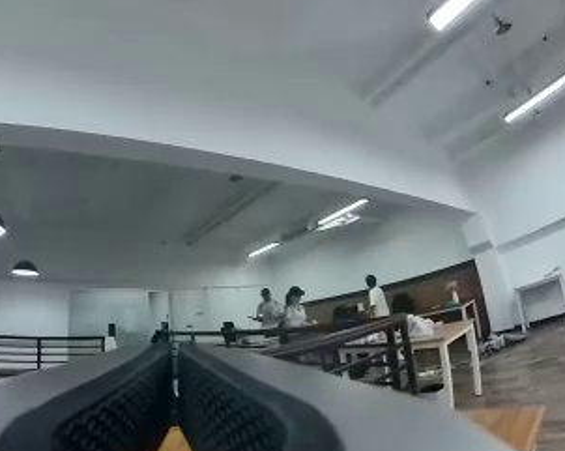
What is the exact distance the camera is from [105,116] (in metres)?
1.306

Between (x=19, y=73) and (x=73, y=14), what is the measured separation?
809mm

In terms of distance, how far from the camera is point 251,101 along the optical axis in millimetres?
2174

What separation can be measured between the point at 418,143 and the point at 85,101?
452.6 centimetres

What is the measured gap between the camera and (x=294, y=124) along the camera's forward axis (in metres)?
2.417

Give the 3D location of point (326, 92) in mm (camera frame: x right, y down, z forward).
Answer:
(546, -1436, 3099)

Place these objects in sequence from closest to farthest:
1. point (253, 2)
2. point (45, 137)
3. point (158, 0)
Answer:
point (45, 137) → point (158, 0) → point (253, 2)

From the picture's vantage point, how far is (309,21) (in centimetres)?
262.3

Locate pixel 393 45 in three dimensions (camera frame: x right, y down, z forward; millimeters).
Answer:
(1422, -2007, 3118)

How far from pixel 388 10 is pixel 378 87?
3.334 ft

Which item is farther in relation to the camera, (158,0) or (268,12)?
(268,12)

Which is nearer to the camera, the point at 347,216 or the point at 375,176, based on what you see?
the point at 375,176

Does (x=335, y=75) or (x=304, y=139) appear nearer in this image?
(x=304, y=139)

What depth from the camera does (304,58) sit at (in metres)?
3.040

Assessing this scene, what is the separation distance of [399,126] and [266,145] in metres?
2.886

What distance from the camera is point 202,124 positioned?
175.3 centimetres

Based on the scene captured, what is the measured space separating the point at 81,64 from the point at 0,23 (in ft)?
2.422

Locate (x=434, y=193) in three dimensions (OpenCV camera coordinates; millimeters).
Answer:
(2116, -406, 4027)

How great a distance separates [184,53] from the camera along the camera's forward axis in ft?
6.332

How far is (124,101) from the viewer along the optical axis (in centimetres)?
142.3

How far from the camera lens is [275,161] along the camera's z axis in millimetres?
2050

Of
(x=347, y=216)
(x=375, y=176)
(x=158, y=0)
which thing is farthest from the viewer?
(x=347, y=216)

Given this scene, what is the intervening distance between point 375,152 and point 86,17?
10.022 feet
